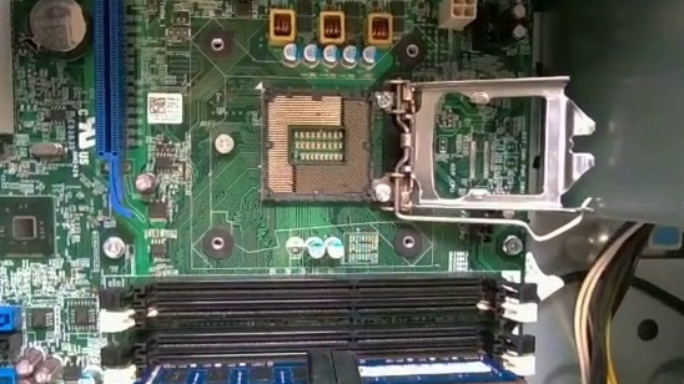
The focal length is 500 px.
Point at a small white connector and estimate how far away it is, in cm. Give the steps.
Pixel: (458, 8)
Endpoints: (439, 9), (476, 9)
Apparent size = 476 - 439 = 37 px
Physical size ≈ 1.3 cm
Distance = focal length * physical size / apparent size = 500 * 1.3 / 37 = 17.6 cm
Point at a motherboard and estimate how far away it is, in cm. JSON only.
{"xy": [147, 96], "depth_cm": 18.3}
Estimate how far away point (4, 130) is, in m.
0.17
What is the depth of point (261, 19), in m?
0.18
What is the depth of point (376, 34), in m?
0.18
